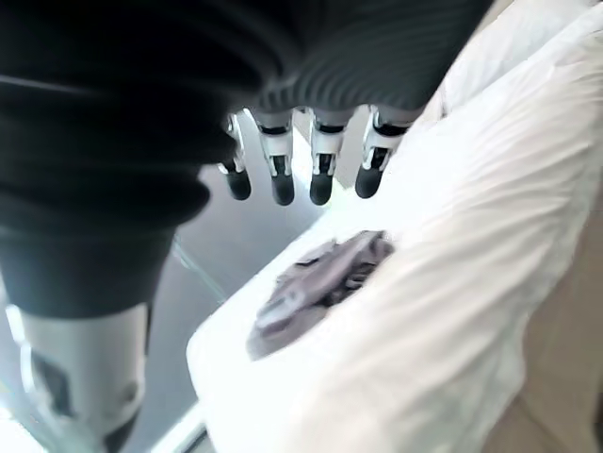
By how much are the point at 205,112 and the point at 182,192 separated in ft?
0.06

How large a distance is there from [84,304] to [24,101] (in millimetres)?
41

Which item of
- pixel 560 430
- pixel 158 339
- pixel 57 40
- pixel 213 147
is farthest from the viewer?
pixel 158 339

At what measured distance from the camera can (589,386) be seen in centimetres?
17.0

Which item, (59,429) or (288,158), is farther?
(288,158)

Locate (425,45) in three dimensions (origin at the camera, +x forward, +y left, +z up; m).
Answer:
(0.069, -0.032, 0.045)

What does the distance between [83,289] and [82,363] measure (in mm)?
22

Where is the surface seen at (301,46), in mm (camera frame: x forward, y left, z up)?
(62, -3, 40)

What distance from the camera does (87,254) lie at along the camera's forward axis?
60mm

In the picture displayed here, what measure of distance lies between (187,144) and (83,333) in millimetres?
50

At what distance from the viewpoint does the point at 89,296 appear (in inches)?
2.57

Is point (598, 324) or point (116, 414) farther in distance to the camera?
point (598, 324)

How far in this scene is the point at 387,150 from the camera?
0.475 feet

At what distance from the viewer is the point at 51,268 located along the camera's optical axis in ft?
0.20

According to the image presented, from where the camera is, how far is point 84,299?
0.215 ft

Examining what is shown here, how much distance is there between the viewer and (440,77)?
0.262ft

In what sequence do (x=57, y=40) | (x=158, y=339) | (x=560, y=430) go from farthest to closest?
(x=158, y=339) > (x=560, y=430) > (x=57, y=40)

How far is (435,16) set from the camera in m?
0.06

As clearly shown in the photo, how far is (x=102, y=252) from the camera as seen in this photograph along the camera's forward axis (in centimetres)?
6.1

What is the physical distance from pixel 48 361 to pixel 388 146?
14.6 centimetres

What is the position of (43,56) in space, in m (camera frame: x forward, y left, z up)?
(0.042, 0.035, 0.026)

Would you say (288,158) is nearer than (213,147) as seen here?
No
